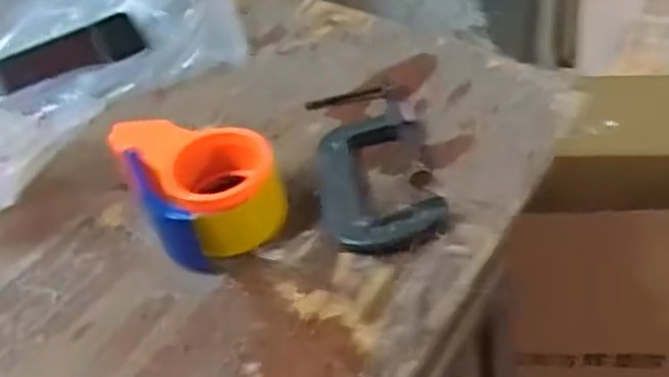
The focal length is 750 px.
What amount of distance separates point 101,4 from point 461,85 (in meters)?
0.41

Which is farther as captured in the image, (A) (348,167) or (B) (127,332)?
(A) (348,167)

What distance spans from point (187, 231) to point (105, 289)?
0.07m

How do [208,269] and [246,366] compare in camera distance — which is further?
[208,269]

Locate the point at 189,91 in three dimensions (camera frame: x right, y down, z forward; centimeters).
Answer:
(-13.8, -9.3, 71.7)

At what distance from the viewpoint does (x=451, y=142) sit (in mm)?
627

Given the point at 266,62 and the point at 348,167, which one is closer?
the point at 348,167

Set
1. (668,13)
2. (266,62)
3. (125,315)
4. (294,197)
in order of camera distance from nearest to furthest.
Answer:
(125,315) → (294,197) → (266,62) → (668,13)

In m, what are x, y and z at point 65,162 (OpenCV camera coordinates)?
(-0.226, -0.023, 0.643)

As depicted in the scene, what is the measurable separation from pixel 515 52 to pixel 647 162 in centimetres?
49.4

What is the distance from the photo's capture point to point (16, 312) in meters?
0.58

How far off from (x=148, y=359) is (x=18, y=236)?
0.570 ft

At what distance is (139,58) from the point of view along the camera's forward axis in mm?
753

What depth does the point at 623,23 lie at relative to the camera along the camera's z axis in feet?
6.88

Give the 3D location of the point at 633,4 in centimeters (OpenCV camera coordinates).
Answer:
(85.4, -52.3, 205.0)

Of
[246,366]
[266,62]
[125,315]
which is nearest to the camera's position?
[246,366]

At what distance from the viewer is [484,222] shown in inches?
21.97

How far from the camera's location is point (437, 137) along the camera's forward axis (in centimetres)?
63.3

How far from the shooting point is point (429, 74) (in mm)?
692

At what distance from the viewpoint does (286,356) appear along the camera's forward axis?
1.655 ft

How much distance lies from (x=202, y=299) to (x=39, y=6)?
41.7 cm

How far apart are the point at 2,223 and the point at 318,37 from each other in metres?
0.34

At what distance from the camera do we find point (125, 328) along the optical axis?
1.791 feet
